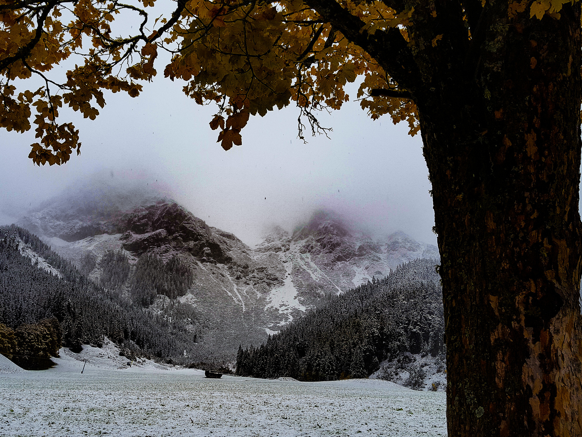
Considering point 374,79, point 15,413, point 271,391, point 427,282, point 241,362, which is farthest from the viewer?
point 427,282

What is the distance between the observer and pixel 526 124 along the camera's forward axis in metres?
1.66

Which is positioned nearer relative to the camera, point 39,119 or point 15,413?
point 39,119

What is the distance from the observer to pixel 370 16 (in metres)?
3.55

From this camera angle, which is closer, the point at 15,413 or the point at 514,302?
the point at 514,302

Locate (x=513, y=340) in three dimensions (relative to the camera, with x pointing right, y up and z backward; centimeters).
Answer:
(89, -50, -156)

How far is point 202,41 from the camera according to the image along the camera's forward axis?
149 cm

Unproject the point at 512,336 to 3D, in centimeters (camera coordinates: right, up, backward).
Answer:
(89, -48, -156)

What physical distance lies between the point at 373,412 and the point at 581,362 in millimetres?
9613

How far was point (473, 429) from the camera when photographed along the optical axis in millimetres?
1620

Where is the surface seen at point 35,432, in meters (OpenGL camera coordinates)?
(-4.43, -3.70, -5.70)

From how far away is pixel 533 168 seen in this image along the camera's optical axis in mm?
1638

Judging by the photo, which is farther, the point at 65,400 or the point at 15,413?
the point at 65,400

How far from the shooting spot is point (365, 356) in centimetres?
5374

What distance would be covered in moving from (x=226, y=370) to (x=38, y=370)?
42.8 m

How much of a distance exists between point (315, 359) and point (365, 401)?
40.1 meters

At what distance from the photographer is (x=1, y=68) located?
97.1 inches

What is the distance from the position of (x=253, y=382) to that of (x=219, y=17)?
103 ft

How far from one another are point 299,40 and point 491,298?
2.47 meters

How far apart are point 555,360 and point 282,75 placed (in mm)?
1650

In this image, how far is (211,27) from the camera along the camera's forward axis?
1436 millimetres

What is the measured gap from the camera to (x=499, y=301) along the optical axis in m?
1.60

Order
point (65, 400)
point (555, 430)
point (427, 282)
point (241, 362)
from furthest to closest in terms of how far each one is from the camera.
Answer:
1. point (427, 282)
2. point (241, 362)
3. point (65, 400)
4. point (555, 430)
